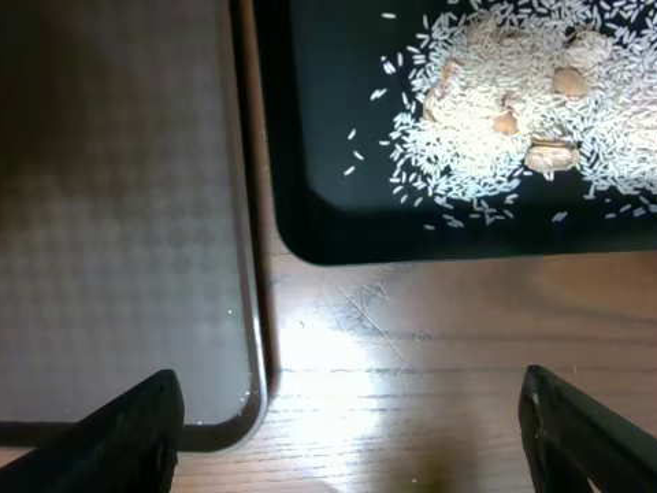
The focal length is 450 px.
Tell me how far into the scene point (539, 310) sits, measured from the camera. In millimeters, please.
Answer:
Close to 259 millimeters.
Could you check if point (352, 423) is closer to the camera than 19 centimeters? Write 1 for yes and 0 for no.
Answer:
0
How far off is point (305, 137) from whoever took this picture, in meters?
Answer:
0.256 meters from the camera.
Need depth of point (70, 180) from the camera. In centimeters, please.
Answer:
28.3 centimeters, roughly.
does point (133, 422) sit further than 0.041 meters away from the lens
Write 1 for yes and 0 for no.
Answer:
1
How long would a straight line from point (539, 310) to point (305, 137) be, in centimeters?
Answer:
It's about 17.1 centimeters.
